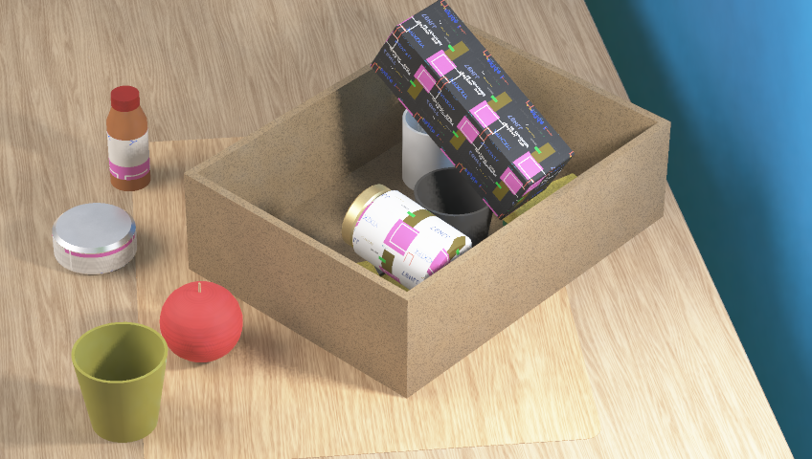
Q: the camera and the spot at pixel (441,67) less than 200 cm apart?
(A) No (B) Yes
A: A
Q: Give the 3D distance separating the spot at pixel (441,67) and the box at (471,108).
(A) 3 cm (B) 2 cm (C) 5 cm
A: C
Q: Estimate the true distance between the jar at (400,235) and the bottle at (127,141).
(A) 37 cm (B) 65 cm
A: A
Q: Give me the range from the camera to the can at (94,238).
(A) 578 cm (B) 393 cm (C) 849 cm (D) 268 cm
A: D
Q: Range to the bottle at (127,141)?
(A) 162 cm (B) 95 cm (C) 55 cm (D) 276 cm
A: D
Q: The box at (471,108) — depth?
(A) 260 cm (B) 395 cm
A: A
